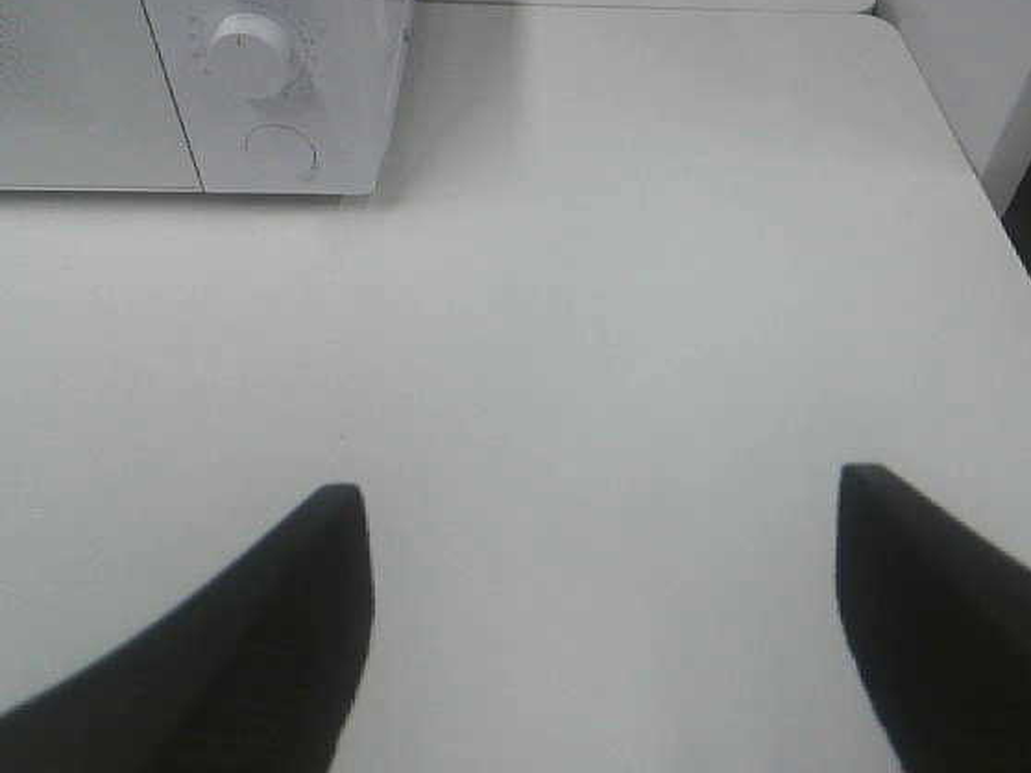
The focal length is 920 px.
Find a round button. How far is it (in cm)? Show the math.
Location: (281, 152)
Opposite edges: (246, 152), (315, 152)
Size in the image = 315 - 246 = 69 px
Real size ≈ 3.5 cm
Depth = focal length * real size / size in the image = 920 * 3.5 / 69 = 46.7 cm
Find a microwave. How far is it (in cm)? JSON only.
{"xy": [204, 37], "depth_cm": 43.7}
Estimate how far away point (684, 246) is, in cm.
51.7
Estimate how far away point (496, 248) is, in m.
0.509
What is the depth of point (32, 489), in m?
0.396
